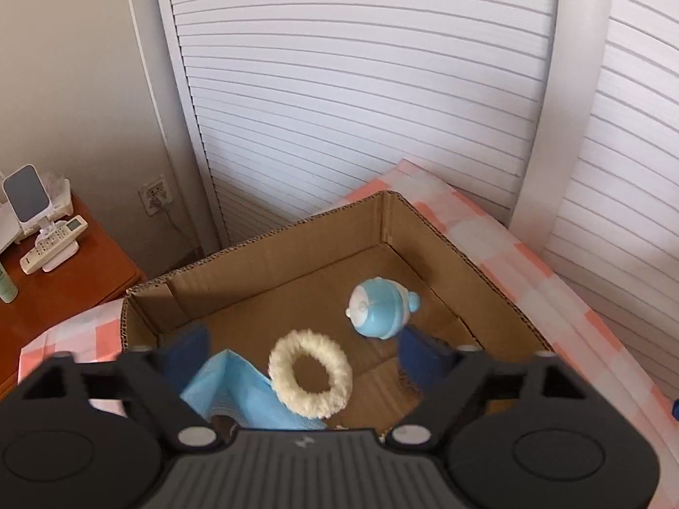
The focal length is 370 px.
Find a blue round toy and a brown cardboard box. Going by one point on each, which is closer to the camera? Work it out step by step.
Blue round toy: pixel (382, 306), depth ≈ 25.9 cm
Brown cardboard box: pixel (293, 277), depth ≈ 34.1 cm
Comparison: 25.9 < 34.1
Closer: blue round toy
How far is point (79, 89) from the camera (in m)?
0.63
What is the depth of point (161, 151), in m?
0.87
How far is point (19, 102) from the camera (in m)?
0.54
